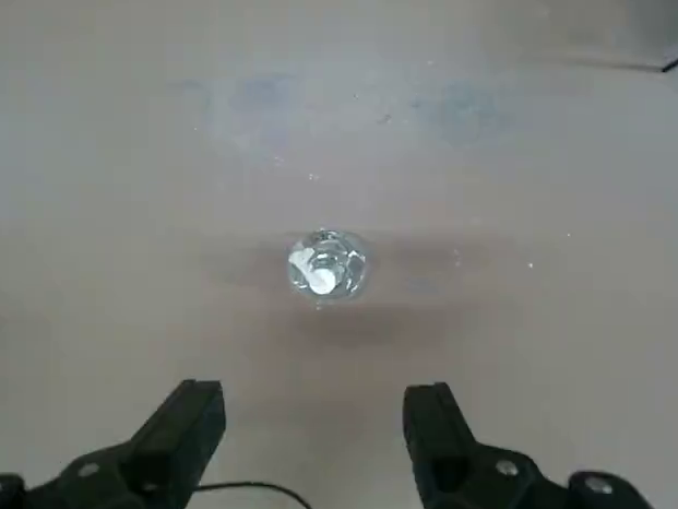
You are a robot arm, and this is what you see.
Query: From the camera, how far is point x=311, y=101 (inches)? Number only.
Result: 17
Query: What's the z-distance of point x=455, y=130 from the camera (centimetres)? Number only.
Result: 43
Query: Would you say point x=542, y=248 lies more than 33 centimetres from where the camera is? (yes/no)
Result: yes
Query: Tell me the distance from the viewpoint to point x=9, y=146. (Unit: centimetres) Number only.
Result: 45
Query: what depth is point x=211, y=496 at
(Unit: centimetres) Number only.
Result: 52
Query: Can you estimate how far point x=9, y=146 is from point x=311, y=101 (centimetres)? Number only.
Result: 32
